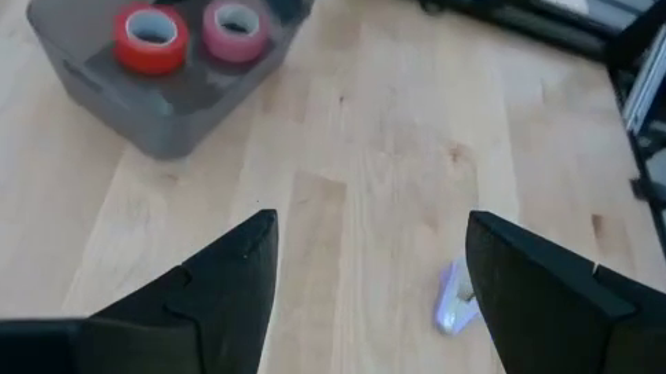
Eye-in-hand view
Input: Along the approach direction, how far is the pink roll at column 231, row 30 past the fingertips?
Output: 340 millimetres.
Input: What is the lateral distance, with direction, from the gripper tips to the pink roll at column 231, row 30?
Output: Left 103 millimetres.
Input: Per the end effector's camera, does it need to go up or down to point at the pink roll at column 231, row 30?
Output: Up.
